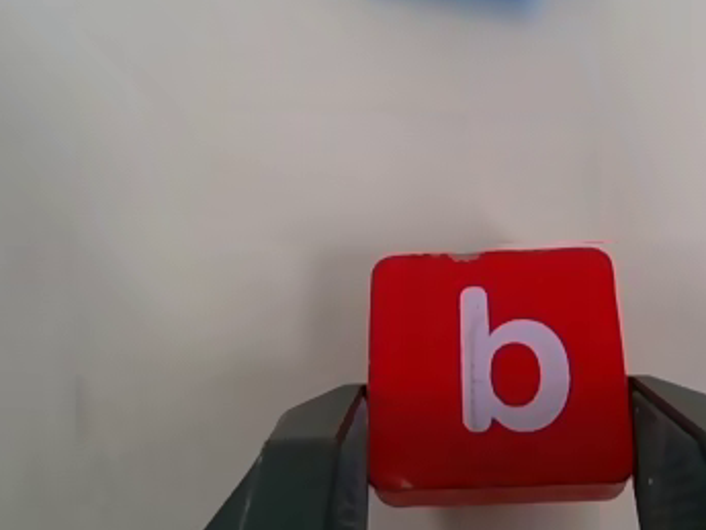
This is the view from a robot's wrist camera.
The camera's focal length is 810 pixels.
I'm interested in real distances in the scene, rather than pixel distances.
> What distance is there between the spot at (414, 483) and the spot at (598, 230)?
roughly 5.9 cm
> What's the distance from my viewpoint to the spot at (598, 230)?
roughly 13.0 cm
> Find the distance between the spot at (702, 459) and the spot at (447, 475).
roughly 3.2 cm
> The spot at (381, 483) or the spot at (89, 393): which one is nearer the camera?
the spot at (381, 483)
> What's the depth of the spot at (702, 459) in this frame?
roughly 6.9 cm
